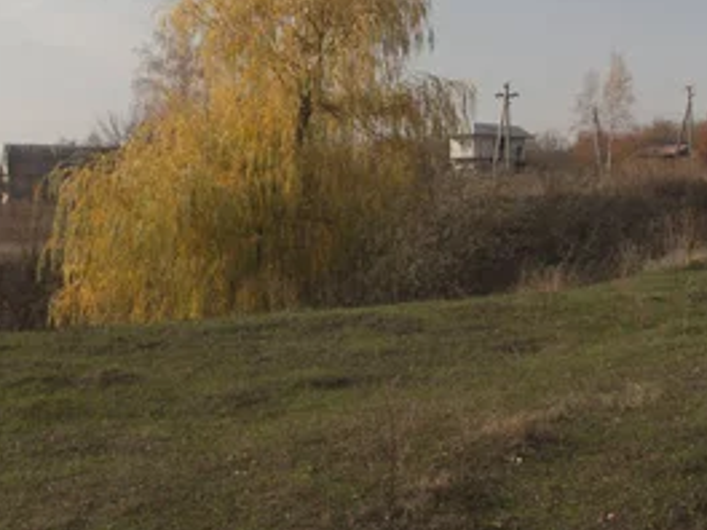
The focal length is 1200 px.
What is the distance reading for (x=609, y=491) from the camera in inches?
241

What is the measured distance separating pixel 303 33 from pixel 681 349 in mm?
10862

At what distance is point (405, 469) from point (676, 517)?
138 centimetres

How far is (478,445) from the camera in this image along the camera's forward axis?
266 inches

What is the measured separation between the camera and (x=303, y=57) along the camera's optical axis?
18996 millimetres

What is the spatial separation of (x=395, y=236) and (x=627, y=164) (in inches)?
794

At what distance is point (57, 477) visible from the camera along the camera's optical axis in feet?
21.8

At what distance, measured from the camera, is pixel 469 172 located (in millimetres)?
26474

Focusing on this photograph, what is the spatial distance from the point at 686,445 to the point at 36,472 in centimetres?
362

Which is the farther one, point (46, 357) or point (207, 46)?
point (207, 46)

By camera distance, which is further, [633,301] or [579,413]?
[633,301]

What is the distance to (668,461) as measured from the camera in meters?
6.43

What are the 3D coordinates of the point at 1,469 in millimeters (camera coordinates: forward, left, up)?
(6857, 2040, -1187)

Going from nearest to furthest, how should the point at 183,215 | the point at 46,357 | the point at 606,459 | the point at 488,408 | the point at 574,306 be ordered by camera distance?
the point at 606,459
the point at 488,408
the point at 46,357
the point at 574,306
the point at 183,215

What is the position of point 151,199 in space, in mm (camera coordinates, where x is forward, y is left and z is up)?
(17461, 2968, 963)

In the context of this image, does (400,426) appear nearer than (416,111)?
Yes

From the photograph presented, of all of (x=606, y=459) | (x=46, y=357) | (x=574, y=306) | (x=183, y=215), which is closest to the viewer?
(x=606, y=459)

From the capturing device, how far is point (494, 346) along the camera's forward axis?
1024 centimetres

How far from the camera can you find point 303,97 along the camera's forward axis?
1879 cm

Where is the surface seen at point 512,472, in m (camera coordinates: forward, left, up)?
(6.40, -0.83, -1.09)

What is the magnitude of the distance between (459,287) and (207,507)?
14.4 metres

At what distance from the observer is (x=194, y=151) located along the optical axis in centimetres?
1798

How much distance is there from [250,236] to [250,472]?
1154cm
